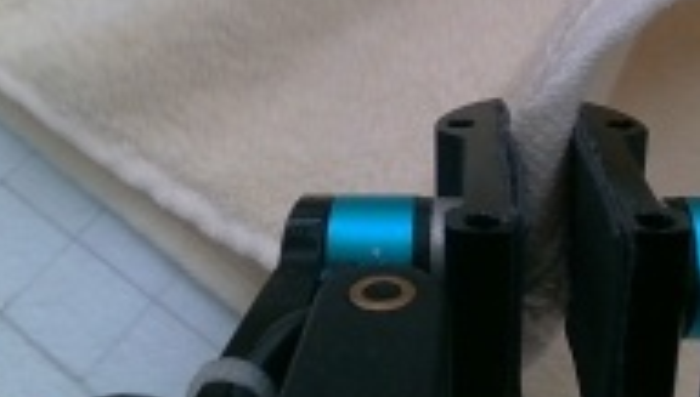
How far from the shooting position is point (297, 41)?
185 mm

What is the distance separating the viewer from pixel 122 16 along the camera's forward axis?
18.3 centimetres

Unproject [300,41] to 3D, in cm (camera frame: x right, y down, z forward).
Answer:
(-1.1, -3.7, 18.5)

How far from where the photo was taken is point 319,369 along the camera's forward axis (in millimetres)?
64

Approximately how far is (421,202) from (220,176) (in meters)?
0.091

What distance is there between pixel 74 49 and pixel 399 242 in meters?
0.121

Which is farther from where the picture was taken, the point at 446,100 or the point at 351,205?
the point at 446,100

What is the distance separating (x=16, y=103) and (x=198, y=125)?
0.040 metres

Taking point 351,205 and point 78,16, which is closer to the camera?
point 351,205

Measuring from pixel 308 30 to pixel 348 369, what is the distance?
13.3 cm

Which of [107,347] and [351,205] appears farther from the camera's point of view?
[107,347]

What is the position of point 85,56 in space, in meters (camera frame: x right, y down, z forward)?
(-0.057, -0.032, 0.180)

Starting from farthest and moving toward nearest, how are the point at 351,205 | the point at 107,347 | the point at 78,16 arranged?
the point at 78,16 → the point at 107,347 → the point at 351,205

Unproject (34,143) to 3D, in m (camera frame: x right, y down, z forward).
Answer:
(-0.069, -0.013, 0.185)

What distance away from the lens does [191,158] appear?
0.176 m

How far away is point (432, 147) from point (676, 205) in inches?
3.64

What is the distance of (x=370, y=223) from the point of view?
8.7 cm

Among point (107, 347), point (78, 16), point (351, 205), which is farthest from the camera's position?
point (78, 16)

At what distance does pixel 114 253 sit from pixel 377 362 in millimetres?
121

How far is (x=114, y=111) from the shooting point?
7.02 inches

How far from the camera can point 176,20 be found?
0.601ft

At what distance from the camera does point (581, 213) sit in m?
0.098

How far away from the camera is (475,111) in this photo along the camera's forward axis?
11.4cm
